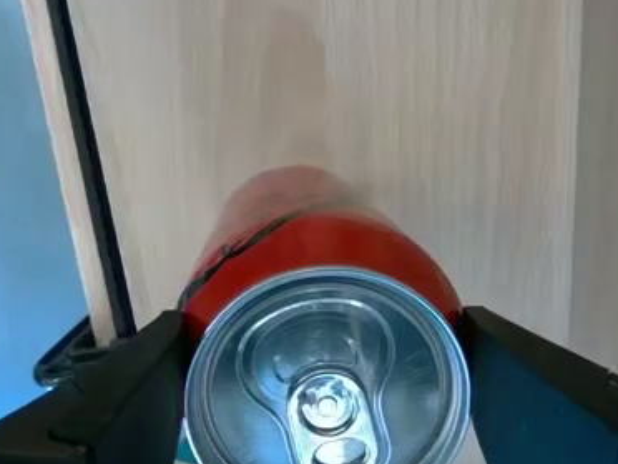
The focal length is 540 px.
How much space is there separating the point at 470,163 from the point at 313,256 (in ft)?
0.466

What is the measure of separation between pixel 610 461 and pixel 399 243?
0.048 metres

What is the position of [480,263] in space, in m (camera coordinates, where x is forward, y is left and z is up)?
(0.228, -0.071, -0.013)

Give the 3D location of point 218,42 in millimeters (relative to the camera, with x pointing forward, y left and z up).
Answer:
(213, 36, 75)

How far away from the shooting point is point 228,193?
0.761 feet

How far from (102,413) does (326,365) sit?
41 mm

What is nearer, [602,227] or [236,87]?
[236,87]

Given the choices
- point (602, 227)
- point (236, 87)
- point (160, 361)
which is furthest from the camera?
point (602, 227)

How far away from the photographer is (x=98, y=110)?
227 millimetres

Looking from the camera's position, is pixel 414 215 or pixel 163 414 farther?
pixel 414 215

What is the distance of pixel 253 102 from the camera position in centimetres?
21.9

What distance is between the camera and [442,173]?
21.9cm

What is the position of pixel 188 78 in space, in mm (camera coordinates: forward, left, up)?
(219, 50, 63)

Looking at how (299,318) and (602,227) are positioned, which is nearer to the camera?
(299,318)

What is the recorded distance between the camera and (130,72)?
22.1 centimetres

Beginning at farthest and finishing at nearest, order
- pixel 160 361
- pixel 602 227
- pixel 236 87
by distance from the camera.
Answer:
pixel 602 227 > pixel 236 87 > pixel 160 361

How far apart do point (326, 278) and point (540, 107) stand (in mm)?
153

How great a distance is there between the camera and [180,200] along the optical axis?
0.773 feet

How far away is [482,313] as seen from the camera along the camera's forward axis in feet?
0.343

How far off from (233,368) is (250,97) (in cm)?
14.7

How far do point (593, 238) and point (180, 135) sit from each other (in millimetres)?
198

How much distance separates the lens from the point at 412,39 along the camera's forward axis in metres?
0.205

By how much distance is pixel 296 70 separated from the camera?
21.3 cm
